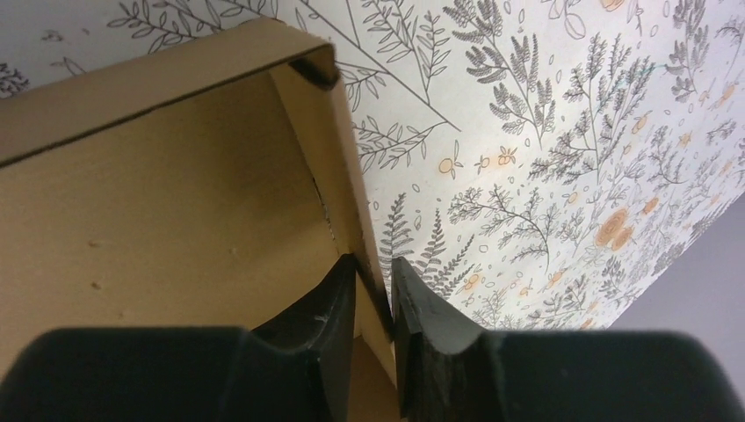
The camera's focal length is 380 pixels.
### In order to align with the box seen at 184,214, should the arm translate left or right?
left

